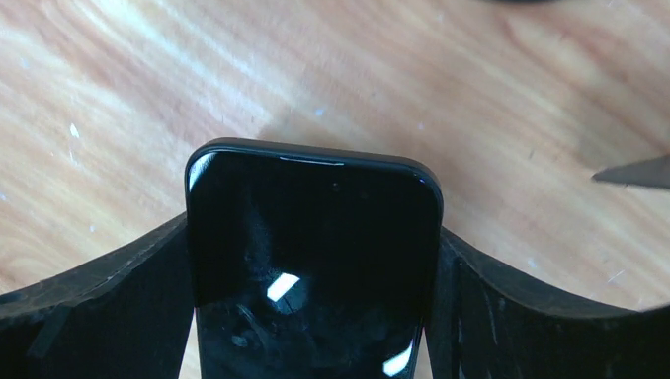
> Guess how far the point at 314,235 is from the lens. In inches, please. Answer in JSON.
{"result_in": 5}
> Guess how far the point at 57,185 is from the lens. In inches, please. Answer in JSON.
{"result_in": 6}
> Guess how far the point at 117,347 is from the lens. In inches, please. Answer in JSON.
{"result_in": 3}
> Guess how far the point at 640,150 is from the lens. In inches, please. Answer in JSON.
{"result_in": 6}
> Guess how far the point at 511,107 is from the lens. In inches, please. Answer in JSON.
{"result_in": 6}
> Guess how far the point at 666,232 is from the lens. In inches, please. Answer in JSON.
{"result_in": 6}
